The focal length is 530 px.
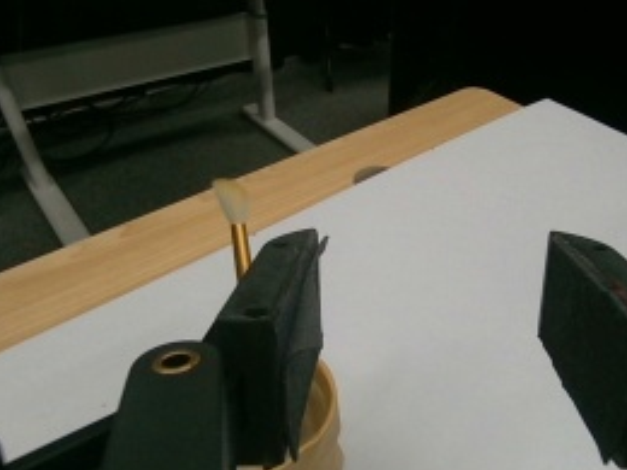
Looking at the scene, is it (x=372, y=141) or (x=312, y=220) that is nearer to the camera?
(x=312, y=220)

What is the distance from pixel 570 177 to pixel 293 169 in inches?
10.44

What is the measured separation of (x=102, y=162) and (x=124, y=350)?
1589 mm

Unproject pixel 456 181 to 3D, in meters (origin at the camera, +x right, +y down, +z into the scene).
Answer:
(0.131, -0.048, 0.466)

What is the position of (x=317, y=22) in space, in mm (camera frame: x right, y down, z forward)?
(22, -912, 2288)

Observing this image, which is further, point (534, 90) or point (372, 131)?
point (534, 90)

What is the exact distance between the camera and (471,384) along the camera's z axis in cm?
30.6

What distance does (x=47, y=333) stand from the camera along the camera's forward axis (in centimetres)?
34.8

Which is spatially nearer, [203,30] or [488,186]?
[488,186]

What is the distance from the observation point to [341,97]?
2.124 meters

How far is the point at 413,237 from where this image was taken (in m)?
0.411

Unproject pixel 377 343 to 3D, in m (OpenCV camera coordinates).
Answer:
(0.041, 0.070, 0.332)

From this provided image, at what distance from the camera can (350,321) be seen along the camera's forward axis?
347mm

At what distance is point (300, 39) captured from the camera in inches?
90.52

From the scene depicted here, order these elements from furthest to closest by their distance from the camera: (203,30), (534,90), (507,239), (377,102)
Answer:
(377,102) > (203,30) > (534,90) > (507,239)

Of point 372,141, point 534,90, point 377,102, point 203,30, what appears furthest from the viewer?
point 377,102

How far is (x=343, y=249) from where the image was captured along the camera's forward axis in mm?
401

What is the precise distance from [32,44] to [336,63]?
1.175m

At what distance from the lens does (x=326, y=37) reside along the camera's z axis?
2.252 meters

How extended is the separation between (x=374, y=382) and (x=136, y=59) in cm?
152.7

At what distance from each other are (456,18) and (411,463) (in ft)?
4.057

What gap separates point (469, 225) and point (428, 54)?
1.130 meters

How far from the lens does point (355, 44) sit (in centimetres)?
244.4
